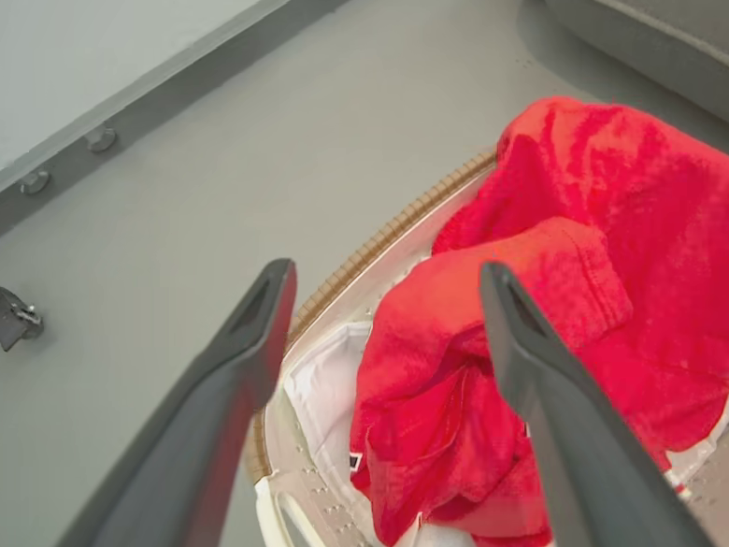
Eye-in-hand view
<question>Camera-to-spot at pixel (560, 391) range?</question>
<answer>about 7.5 cm</answer>
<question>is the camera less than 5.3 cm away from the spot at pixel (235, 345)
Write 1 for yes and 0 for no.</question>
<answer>0</answer>
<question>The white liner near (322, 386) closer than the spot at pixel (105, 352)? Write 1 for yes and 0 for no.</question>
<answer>1</answer>
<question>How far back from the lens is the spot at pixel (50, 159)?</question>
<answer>about 61.2 cm</answer>
